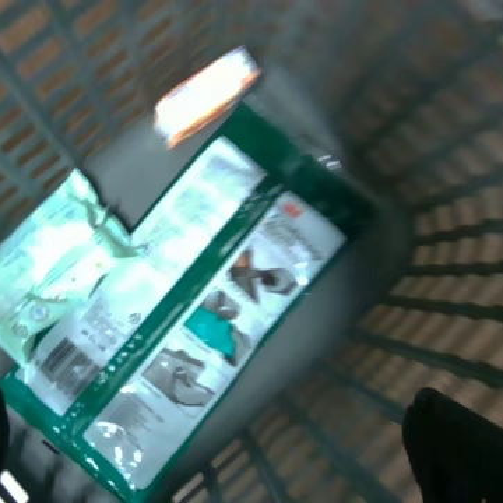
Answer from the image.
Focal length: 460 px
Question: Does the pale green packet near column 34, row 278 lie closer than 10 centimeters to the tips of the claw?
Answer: nope

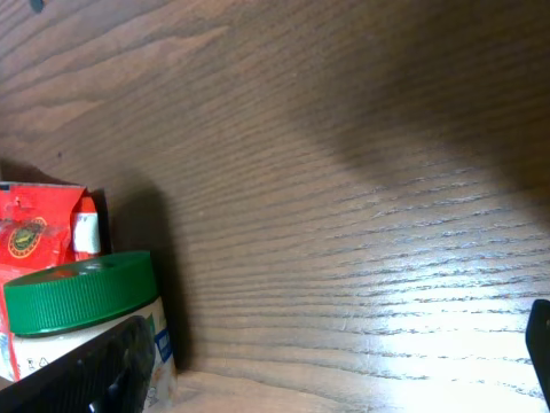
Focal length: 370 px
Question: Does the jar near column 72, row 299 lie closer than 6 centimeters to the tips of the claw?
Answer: nope

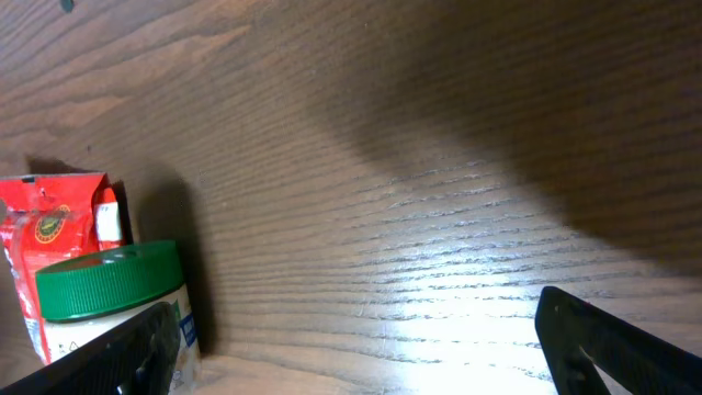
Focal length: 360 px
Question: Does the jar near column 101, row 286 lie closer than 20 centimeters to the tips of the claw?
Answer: yep

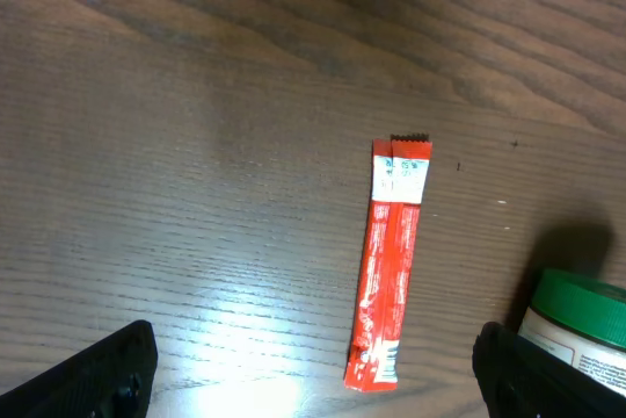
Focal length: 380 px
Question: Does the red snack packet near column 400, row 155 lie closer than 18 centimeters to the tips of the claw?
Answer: yep

